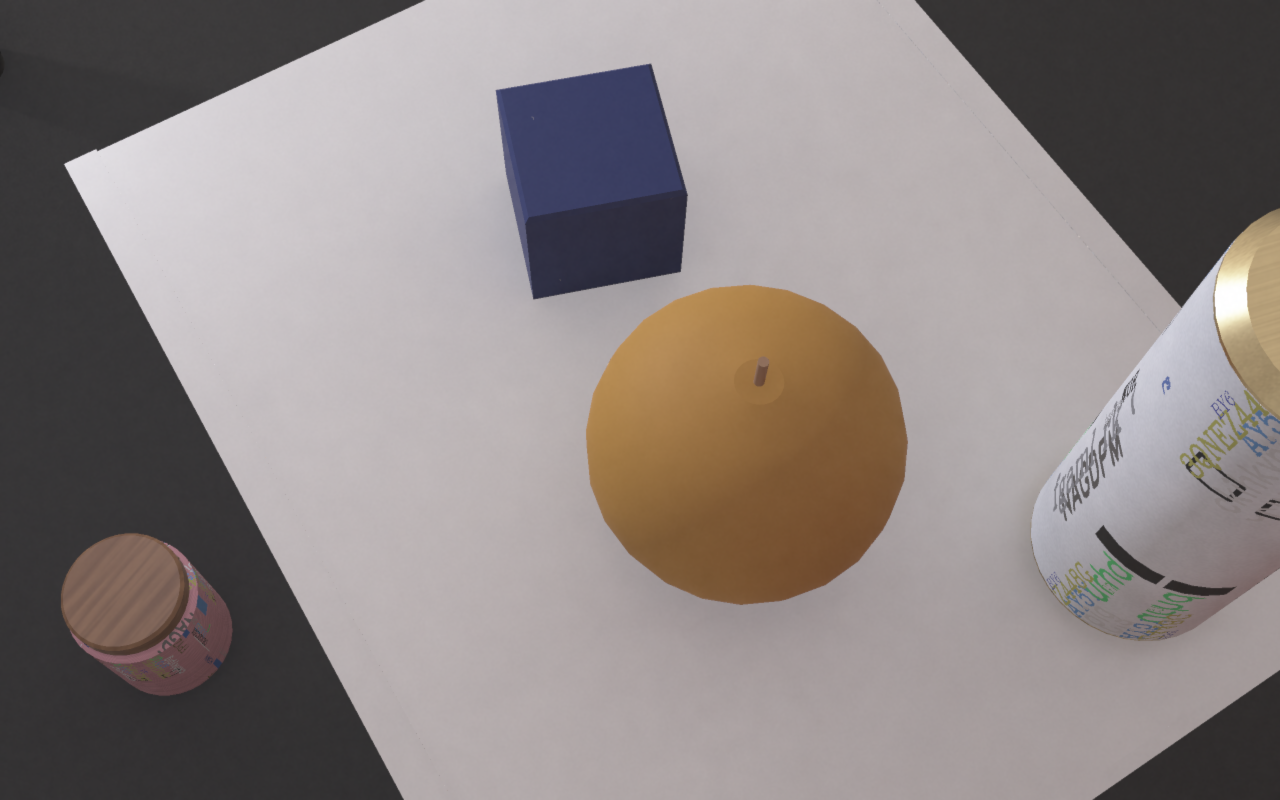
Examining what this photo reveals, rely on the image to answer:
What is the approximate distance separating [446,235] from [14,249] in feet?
2.501

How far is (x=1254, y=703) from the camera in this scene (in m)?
0.928

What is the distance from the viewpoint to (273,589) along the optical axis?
3.111 feet

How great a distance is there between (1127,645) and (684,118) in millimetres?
198

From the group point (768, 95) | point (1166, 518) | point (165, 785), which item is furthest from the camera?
point (165, 785)

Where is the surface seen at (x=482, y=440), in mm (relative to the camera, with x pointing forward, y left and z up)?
(386, 43, -11)

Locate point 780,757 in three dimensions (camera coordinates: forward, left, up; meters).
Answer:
(0.352, -0.035, -0.089)

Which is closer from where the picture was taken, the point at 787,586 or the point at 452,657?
the point at 787,586

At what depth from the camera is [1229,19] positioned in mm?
1161

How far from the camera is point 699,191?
42.0 centimetres

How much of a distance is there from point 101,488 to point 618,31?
0.669 meters

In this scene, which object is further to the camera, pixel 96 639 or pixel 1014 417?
pixel 96 639

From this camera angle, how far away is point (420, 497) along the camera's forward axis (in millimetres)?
379

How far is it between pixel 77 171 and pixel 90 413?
626mm

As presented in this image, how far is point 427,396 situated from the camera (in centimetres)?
39.1

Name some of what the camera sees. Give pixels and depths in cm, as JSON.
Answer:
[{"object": "block", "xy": [593, 180], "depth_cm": 37.0}]

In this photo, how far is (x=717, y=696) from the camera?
14.10 inches

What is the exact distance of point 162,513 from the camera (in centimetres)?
96.9
